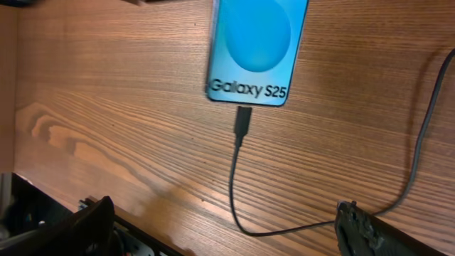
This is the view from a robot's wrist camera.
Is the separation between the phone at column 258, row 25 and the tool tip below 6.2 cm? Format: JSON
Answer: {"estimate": false}
